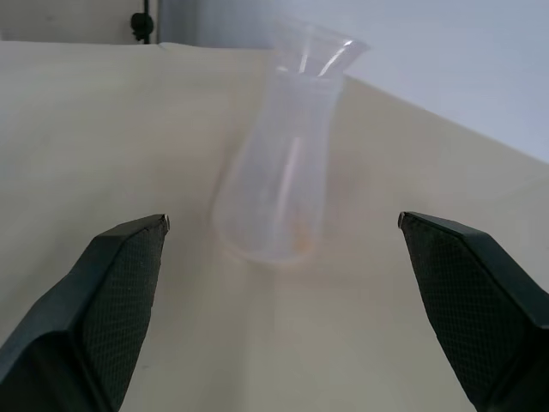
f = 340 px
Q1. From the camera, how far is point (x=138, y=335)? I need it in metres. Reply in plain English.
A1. Point (x=138, y=335) has a depth from the camera of 0.078 metres.

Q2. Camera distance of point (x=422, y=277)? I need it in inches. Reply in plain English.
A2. The z-distance from the camera to point (x=422, y=277) is 3.5 inches.

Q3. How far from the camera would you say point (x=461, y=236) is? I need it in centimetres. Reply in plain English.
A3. In this image, the depth of point (x=461, y=236) is roughly 7.4 centimetres.

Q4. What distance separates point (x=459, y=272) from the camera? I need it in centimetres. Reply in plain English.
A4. Relative to the camera, point (x=459, y=272) sits at a depth of 7.2 centimetres.

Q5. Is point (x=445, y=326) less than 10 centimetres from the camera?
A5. Yes

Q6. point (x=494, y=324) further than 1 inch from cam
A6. Yes

